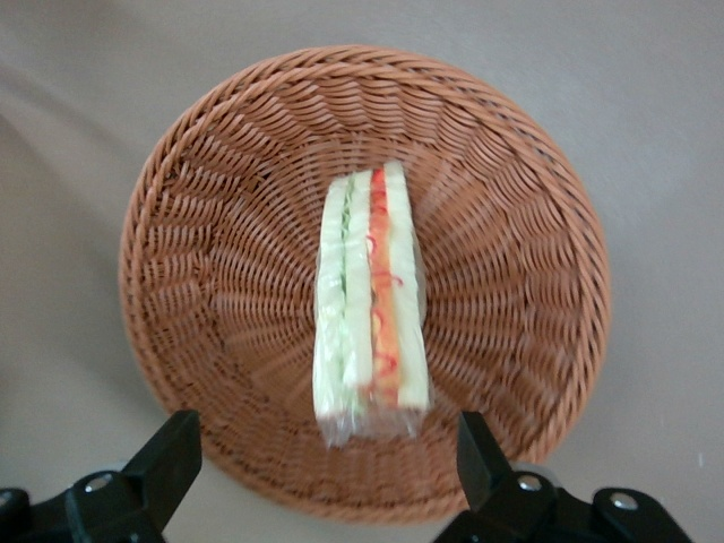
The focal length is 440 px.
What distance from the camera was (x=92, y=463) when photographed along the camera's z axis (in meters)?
0.400

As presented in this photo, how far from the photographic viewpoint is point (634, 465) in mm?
306

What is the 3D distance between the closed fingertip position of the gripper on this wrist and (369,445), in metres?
0.172

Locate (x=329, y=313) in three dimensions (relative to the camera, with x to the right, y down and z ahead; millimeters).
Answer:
(-17, 17, 207)

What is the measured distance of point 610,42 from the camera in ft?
0.800

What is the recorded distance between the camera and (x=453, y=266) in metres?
0.279

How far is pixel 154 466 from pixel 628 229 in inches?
10.87

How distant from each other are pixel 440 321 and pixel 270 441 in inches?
5.93

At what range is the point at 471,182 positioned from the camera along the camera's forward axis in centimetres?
26.7

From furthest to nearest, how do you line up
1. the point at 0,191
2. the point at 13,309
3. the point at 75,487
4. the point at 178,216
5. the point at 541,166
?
1. the point at 13,309
2. the point at 0,191
3. the point at 178,216
4. the point at 541,166
5. the point at 75,487

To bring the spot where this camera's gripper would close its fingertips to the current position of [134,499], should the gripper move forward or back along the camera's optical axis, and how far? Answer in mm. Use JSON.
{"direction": "back", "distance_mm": 58}

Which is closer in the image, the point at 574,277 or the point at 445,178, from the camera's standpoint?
the point at 574,277

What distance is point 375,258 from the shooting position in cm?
21.9

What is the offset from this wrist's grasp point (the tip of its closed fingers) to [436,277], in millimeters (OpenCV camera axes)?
(58, -52, 119)

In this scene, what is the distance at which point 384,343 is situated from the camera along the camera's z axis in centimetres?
19.2

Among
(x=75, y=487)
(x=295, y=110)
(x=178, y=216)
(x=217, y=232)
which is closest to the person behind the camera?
(x=75, y=487)

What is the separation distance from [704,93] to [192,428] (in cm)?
30.4

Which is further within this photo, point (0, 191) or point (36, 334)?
point (36, 334)

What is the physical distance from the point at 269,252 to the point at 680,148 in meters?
0.259

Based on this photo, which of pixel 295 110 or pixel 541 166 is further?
pixel 295 110

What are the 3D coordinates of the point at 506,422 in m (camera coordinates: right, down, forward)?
(0.089, 0.092, 0.277)

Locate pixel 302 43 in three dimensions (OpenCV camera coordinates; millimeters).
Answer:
(-39, -147, 274)

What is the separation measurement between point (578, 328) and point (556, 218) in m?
0.062

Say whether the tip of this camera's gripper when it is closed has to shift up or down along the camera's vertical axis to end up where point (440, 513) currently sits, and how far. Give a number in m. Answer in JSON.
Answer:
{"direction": "down", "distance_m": 0.097}

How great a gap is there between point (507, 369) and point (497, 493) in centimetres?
19.9

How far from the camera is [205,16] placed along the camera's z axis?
0.917ft

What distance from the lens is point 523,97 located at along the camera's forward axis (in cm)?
25.9
